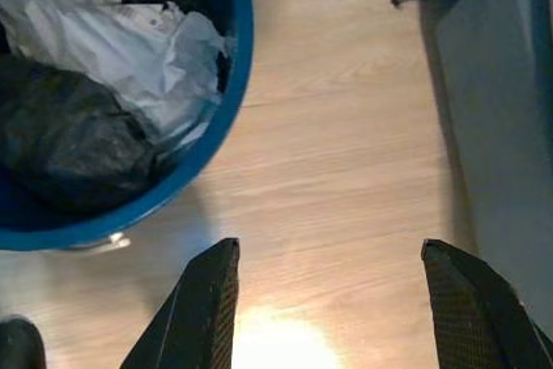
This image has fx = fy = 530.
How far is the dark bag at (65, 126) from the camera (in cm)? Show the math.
True span ≈ 12.3 cm
Edges: (17, 180), (103, 85)
Span in pixels = √((103 - 17)² + (180 - 85)²) = 128 px
Depth = focal length × true span / span in pixels = 530 × 12.3 / 128 = 50.9 cm
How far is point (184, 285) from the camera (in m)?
0.086
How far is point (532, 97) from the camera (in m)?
0.434
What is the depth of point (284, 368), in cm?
62.6
